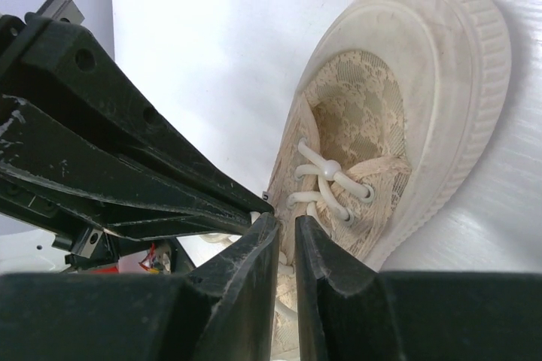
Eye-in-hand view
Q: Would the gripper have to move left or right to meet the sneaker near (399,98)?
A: right
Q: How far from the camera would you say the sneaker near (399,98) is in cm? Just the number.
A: 12.5
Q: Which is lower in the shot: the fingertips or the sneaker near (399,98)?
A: the fingertips
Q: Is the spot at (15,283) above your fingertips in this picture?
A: no
